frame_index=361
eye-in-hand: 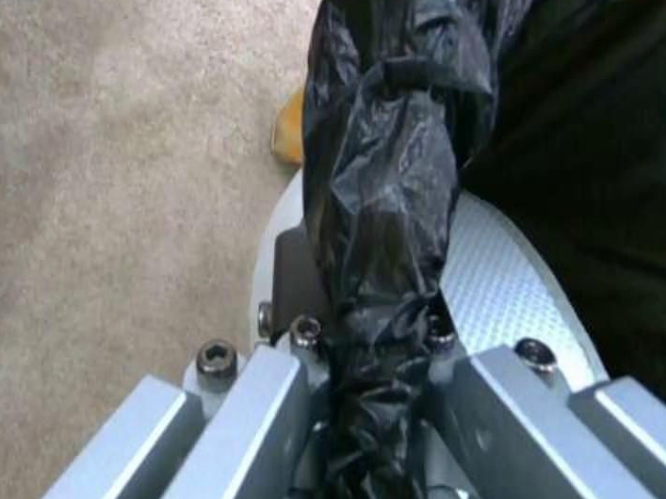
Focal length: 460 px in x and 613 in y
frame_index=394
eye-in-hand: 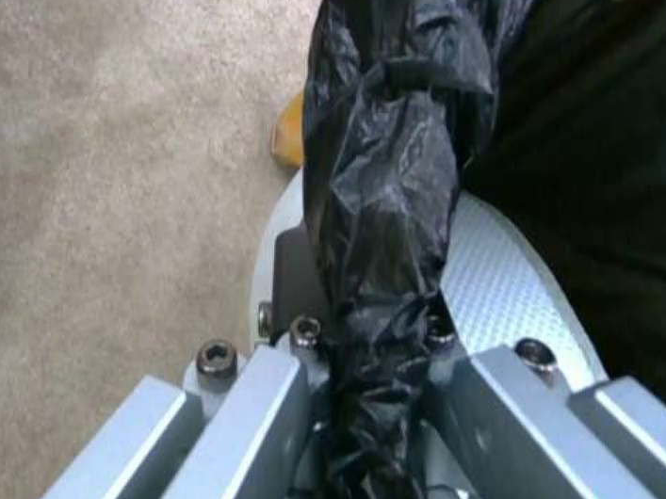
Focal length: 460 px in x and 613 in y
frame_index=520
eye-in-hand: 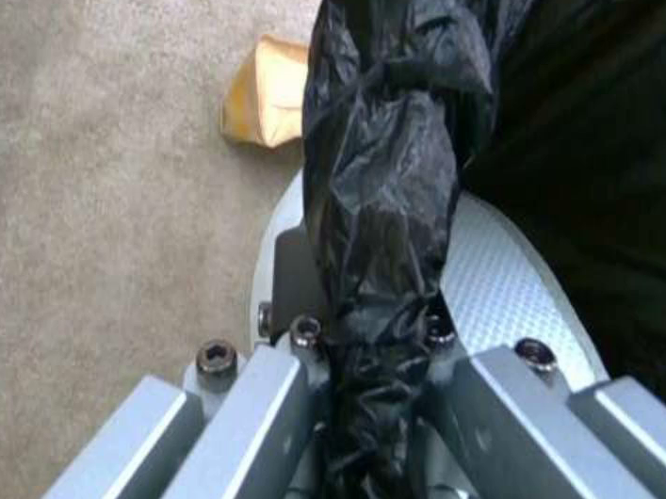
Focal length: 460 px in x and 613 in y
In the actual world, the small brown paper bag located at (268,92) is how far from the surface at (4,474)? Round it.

0.34 metres

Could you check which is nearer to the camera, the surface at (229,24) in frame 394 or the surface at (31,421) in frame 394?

The surface at (31,421) in frame 394

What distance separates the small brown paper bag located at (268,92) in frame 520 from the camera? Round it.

0.46 metres

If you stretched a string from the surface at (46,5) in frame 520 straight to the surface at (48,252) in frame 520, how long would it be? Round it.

0.20 metres

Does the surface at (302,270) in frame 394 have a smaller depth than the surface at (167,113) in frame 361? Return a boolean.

True

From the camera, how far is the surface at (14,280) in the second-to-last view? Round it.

0.37 metres

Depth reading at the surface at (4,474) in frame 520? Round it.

0.36 metres

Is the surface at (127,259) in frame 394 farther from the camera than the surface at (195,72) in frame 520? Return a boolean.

False

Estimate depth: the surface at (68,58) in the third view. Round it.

0.45 metres

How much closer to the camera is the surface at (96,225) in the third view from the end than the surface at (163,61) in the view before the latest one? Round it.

0.06 metres

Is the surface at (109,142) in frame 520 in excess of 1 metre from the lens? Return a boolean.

False

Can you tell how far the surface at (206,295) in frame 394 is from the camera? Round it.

0.44 metres

